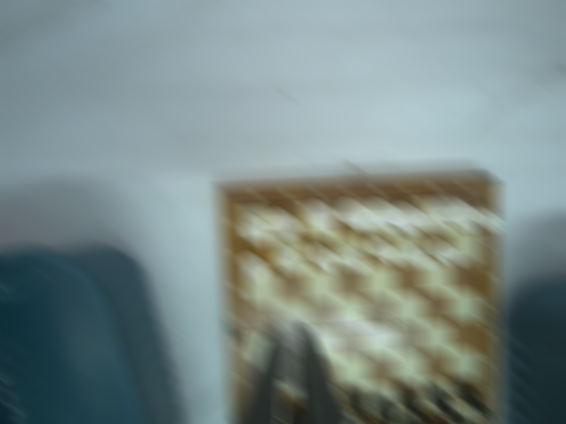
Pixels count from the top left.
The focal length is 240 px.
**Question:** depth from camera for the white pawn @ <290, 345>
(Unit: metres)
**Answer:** 0.086

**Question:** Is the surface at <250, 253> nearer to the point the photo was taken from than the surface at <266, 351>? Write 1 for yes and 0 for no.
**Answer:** 0

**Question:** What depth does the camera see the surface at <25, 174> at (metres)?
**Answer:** 0.213

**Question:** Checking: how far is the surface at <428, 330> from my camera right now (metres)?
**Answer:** 0.209

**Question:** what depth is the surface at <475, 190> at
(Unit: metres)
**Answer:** 0.200

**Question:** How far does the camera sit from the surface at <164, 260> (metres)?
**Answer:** 0.219

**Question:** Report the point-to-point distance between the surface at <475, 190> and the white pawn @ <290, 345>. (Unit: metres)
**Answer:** 0.209

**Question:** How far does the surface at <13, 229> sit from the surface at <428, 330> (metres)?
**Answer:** 0.372

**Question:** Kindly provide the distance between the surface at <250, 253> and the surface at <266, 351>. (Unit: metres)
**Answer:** 0.125

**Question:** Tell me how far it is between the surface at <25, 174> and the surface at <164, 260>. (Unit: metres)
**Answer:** 0.136

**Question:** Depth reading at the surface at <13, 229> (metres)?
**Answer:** 0.217

